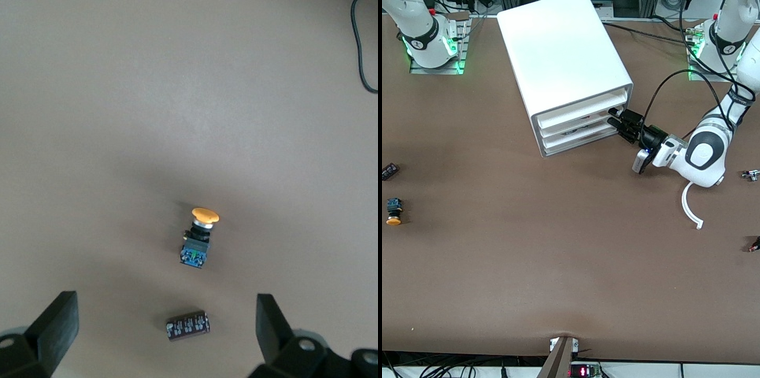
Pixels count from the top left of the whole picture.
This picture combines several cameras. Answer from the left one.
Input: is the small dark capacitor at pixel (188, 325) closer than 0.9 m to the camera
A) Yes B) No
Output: A
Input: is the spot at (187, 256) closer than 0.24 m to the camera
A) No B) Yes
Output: A
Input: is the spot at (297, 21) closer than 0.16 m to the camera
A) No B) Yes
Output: A
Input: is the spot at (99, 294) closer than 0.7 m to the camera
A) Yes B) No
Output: A
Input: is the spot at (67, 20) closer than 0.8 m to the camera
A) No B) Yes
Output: B
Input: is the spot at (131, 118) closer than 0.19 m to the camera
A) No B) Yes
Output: A
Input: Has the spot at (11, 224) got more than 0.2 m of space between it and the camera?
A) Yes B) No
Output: A
